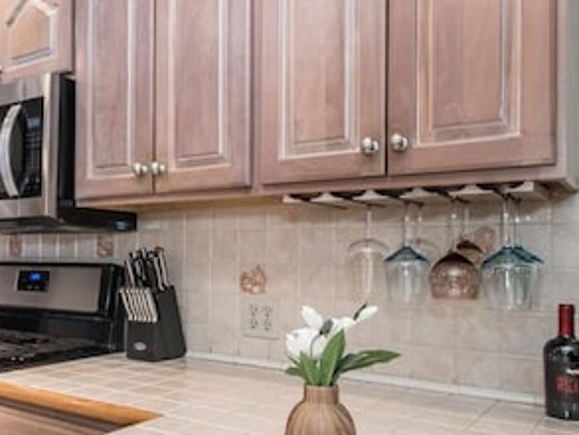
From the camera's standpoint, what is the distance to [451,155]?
4.56 feet

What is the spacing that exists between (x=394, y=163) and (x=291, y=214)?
52 centimetres

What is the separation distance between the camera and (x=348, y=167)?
4.88 ft

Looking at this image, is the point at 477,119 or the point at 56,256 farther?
the point at 56,256

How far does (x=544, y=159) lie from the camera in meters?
1.32

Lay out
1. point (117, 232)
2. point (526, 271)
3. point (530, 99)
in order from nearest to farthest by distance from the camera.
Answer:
point (530, 99) → point (526, 271) → point (117, 232)

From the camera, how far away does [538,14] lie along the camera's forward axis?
1.34m

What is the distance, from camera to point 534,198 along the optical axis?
1.62 metres

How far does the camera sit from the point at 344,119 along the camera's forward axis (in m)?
1.50

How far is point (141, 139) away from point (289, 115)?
0.47 metres

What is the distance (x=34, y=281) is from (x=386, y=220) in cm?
135

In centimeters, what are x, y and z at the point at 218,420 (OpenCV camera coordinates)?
(-15, 43, 130)

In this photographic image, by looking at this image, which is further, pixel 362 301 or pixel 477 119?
pixel 362 301

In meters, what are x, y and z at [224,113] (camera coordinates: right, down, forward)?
(-0.18, -0.27, 1.65)

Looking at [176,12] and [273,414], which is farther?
[176,12]

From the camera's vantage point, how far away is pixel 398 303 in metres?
1.75

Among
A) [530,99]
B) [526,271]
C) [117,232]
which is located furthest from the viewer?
[117,232]

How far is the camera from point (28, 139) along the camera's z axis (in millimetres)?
1885

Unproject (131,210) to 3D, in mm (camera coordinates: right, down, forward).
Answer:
(-552, -25, 2116)

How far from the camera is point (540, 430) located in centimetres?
137

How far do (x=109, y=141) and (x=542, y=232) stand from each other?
117cm

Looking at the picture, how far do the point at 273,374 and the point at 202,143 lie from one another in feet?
2.28

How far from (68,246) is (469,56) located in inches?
62.9
